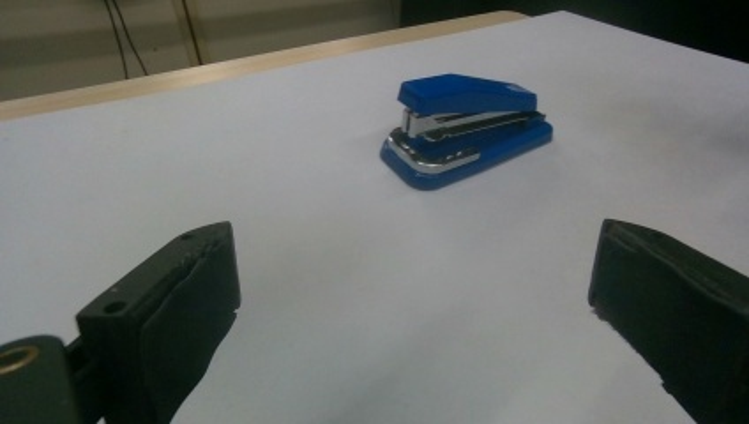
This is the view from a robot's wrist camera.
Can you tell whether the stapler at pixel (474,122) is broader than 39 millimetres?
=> Yes.
